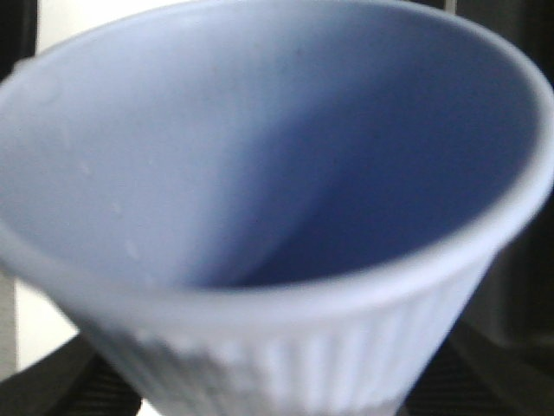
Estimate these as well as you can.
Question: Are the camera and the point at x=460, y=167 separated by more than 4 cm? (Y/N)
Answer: Y

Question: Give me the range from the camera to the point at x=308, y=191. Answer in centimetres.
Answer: It's roughly 13.0 cm from the lens.

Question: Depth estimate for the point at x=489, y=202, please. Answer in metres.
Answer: Looks like 0.075 m.

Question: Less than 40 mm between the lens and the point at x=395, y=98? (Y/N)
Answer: N

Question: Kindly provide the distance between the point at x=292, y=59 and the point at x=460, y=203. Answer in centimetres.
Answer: My estimate is 5.5 cm.

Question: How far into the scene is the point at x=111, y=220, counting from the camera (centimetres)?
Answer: 10.0 cm from the camera.

